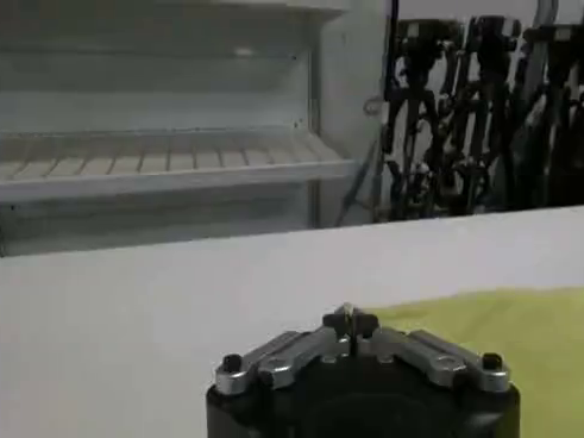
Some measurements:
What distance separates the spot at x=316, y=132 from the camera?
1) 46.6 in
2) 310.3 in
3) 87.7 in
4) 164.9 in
1)
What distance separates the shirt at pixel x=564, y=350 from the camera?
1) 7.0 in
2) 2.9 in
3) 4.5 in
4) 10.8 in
4)
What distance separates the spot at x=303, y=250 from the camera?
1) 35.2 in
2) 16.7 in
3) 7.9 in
2)
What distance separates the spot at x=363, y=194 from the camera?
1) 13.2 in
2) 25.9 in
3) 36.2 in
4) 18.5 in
3)
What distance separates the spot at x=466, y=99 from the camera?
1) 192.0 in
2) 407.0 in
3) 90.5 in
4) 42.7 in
4)
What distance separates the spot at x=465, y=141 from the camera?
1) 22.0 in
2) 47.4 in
2)
